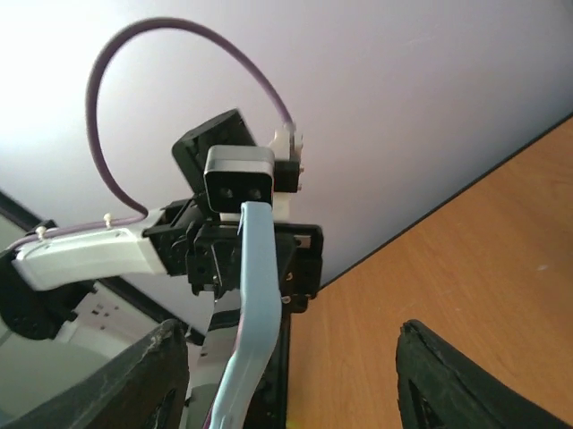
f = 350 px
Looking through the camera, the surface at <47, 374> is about 1163 mm away.
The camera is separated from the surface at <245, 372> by 111 mm.
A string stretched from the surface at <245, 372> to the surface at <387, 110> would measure 597 mm.
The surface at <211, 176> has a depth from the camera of 213 mm.
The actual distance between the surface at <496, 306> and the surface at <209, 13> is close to 590 mm.
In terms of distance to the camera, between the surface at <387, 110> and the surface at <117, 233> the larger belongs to the surface at <387, 110>.
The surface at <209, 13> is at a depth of 559 mm.
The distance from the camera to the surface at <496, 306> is 413 mm.
